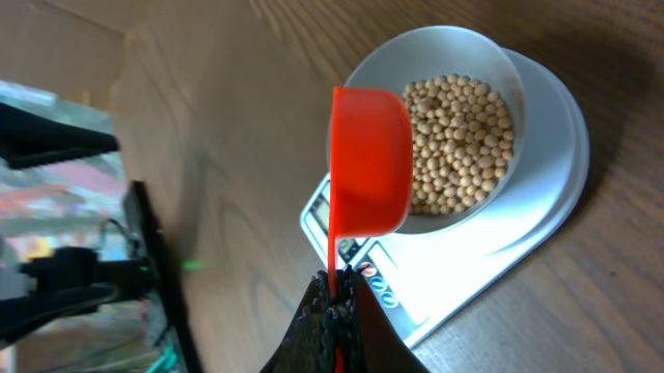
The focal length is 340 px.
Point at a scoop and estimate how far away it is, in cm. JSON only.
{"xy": [371, 133], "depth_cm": 11.2}
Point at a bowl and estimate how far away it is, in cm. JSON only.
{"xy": [434, 51], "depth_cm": 20.1}
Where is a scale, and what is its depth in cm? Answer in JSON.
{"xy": [432, 268], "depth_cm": 23.5}
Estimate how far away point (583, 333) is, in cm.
19.5
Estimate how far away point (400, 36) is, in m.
0.198
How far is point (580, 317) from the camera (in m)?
0.196
